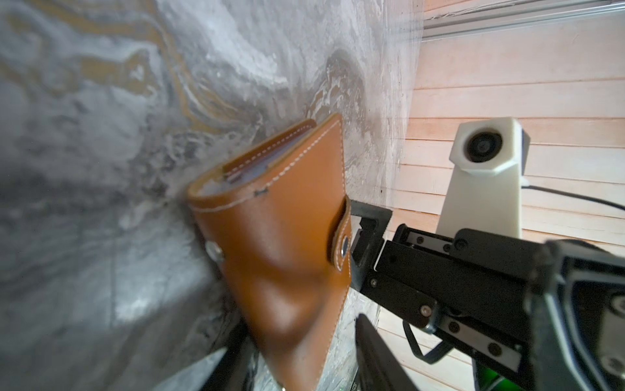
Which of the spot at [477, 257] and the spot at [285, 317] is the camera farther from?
the spot at [477, 257]
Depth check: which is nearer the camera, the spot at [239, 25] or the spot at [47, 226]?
the spot at [47, 226]
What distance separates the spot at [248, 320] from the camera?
around 70 mm
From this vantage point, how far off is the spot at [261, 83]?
around 80 mm
